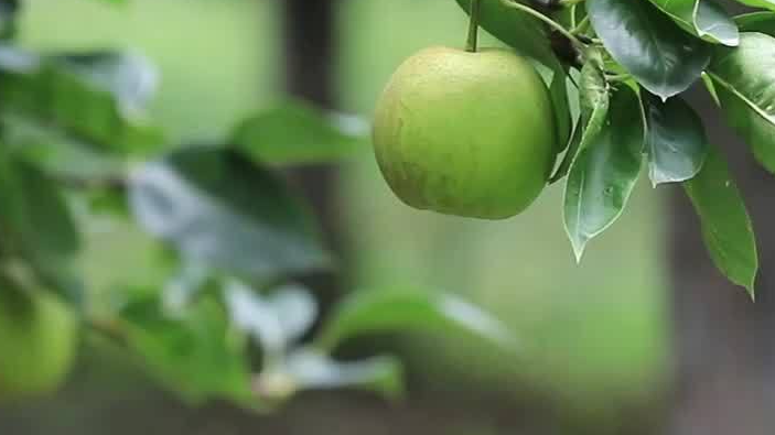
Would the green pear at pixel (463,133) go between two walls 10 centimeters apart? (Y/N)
Y
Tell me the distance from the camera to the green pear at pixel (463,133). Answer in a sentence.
It's roughly 113.6 centimeters from the lens.
